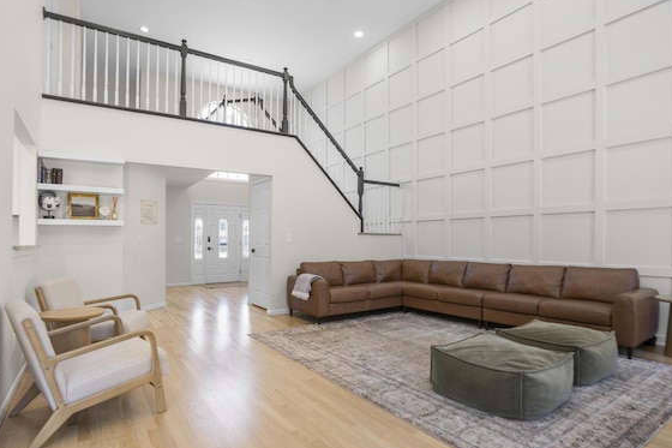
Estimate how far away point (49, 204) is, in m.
4.07
